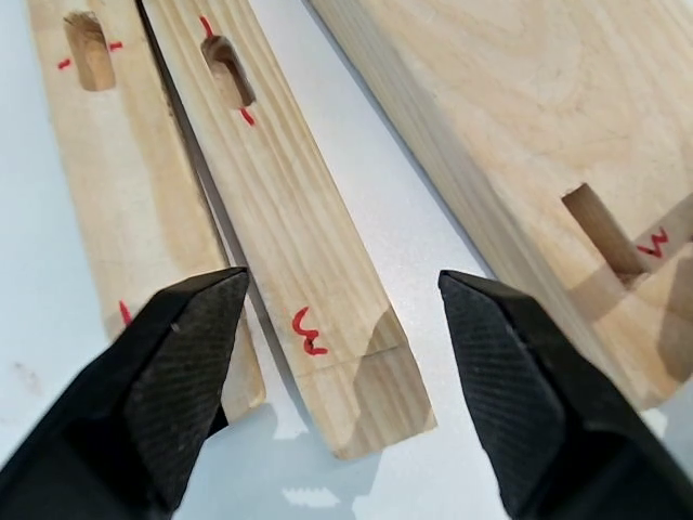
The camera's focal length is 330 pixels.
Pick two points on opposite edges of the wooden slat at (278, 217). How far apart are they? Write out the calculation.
Real span ≈ 3.6 cm
Edges: (238, 234), (338, 193)
Apparent span = √((338 − 238)² + (234 − 193)²) = 108 px
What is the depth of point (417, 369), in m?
0.103
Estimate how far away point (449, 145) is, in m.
0.118
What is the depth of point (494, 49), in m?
0.123
